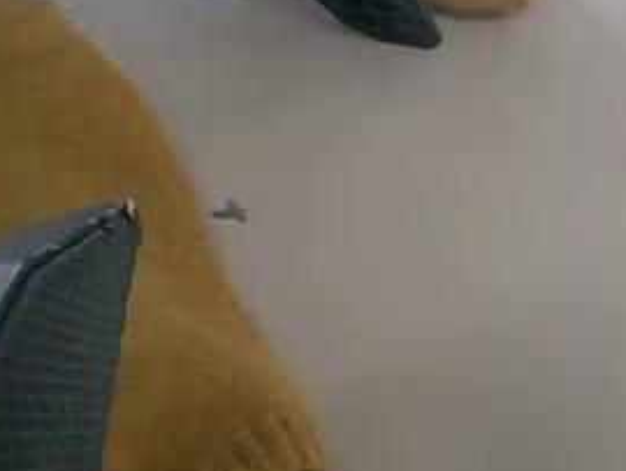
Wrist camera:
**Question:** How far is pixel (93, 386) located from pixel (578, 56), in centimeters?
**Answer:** 25.8 centimeters.

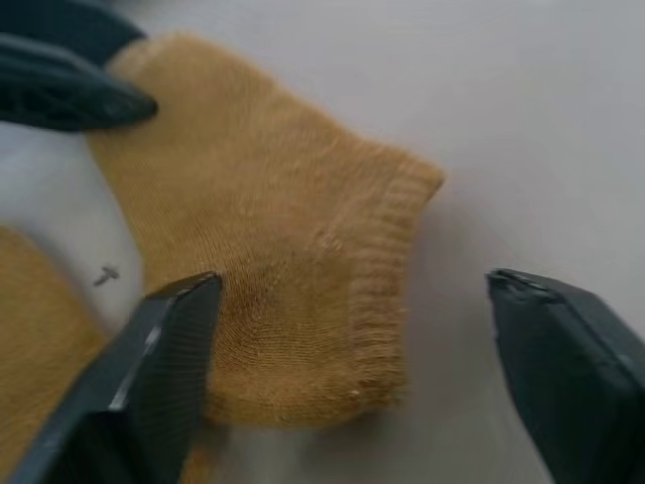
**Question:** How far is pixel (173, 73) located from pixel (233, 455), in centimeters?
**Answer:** 13.7 centimeters.

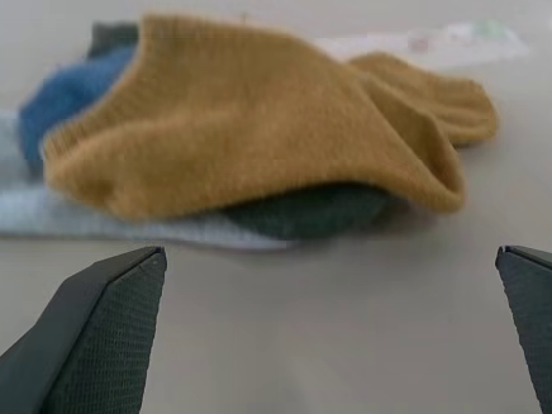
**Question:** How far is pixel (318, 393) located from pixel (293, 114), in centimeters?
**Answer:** 10.0 centimeters.

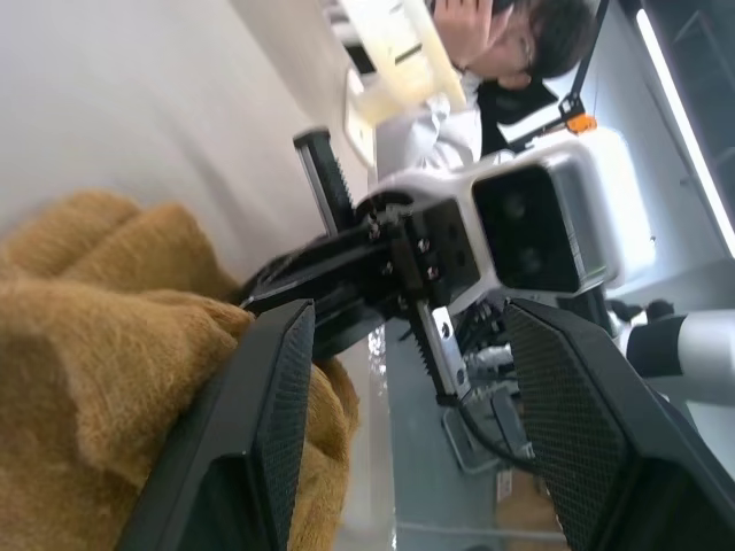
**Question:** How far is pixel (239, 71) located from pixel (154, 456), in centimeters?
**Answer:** 23.3 centimeters.

